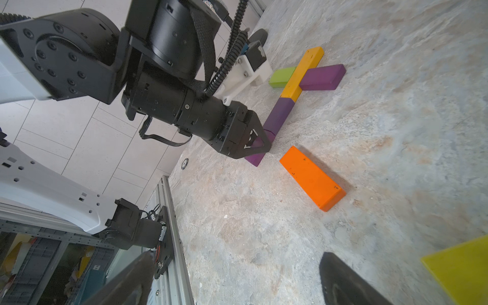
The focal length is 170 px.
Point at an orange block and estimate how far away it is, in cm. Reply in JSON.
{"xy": [326, 193], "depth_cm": 18.0}
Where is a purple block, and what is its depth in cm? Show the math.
Location: (324, 77)
Opposite edges: (321, 67), (324, 90)
Size in the image = √((324 - 321)² + (90 - 67)²) = 23 px
True size ≈ 3.6 cm
Distance from the camera = focal length · true size / size in the image = 170 · 3.6 / 23 = 26.6 cm
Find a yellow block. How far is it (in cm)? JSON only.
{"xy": [314, 54], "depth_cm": 28.9}
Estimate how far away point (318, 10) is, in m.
0.367
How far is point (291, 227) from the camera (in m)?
0.210
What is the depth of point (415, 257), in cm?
12.7
